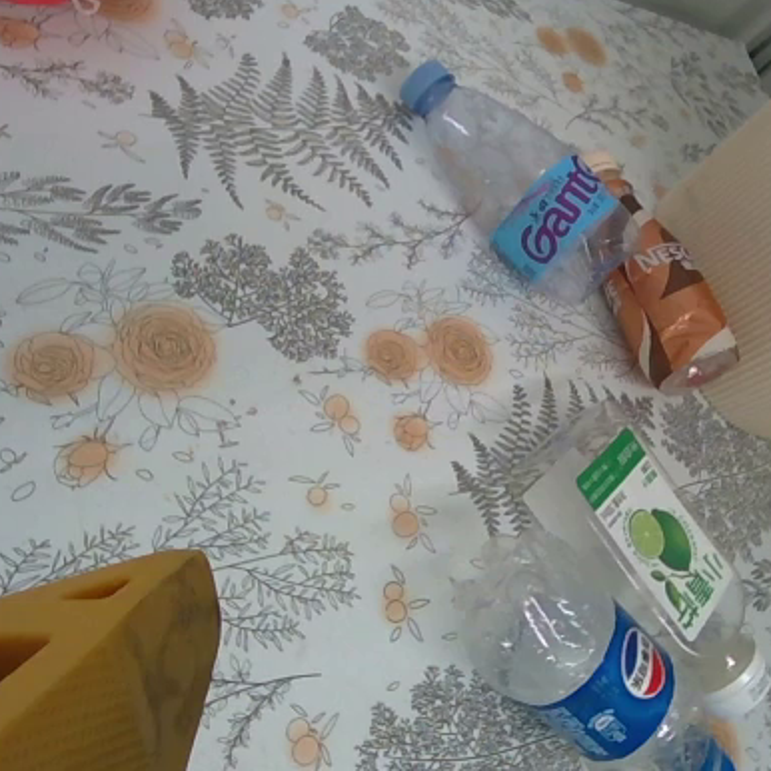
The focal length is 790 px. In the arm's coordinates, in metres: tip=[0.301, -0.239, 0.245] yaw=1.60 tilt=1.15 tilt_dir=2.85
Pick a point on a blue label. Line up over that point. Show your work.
Blue label: pixel (568, 200)
Spot straight below the gripper: (109, 744)
Gap right in the image ≈ 0.150 m
Gap up in the image ≈ 0.255 m
Image right, in the arm's axes = (cos(yaw), sin(yaw)) = (cos(1.60), sin(1.60)) = (-0.029, 1.000)
Image up, in the arm's axes = (-sin(yaw), cos(yaw)) = (-1.000, -0.029)
Move = gap right · image right + gap up · image up = 0.150 · (-0.029, 1.000) + 0.255 · (-1.000, -0.029) = (-0.259, 0.143) m
New position = tip + move = (0.301, -0.239) + (-0.259, 0.143) = (0.042, -0.096) m
Distance to move = √((-0.259)² + 0.143²) = 0.296 m
Lined up to begin with (within 0.02 m)? 0.296 ≥ 0.02, so no
